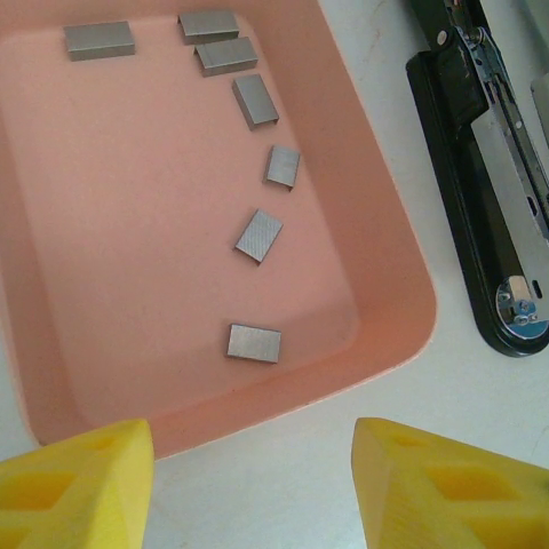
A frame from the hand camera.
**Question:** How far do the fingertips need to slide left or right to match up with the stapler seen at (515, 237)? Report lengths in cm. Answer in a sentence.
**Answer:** The sideways correction needed to align the end effector with the stapler seen at (515, 237) is 11.1 centimeters right.

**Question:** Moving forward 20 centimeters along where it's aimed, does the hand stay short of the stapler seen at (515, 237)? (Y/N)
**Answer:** N.

